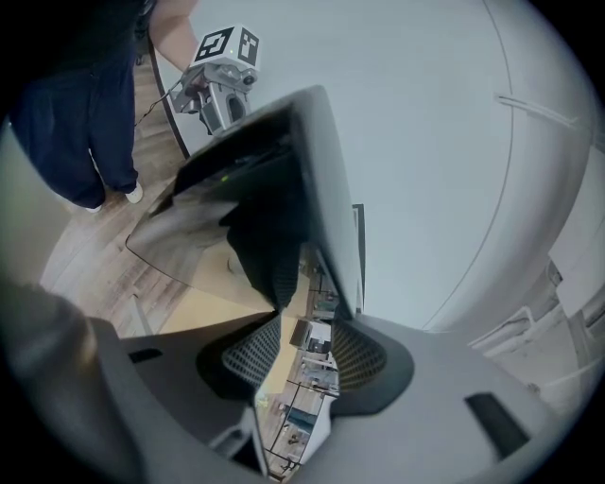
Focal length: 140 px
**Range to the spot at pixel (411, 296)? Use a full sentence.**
The distance from the camera to the spot at pixel (411, 296) comes out to 1.206 m.

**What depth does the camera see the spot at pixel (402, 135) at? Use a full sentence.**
The spot at pixel (402, 135) appears at a camera distance of 0.497 m.

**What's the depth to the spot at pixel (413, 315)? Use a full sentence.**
The spot at pixel (413, 315) has a depth from the camera of 1.433 m.

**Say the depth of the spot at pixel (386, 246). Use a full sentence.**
The z-distance from the camera to the spot at pixel (386, 246) is 0.934 m.

